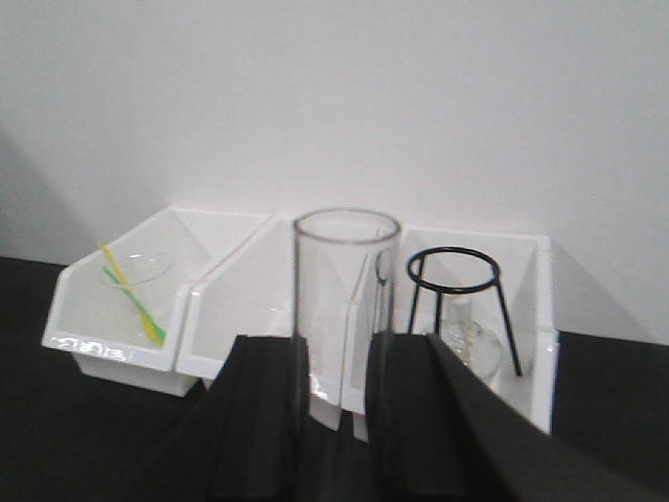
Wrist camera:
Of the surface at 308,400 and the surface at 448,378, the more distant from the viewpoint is the surface at 308,400.
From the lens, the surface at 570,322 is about fifty-seven centimetres away.
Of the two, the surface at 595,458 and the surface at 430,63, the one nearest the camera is the surface at 595,458.
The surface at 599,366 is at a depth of fifty-two centimetres.
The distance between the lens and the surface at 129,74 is sixty-three centimetres.
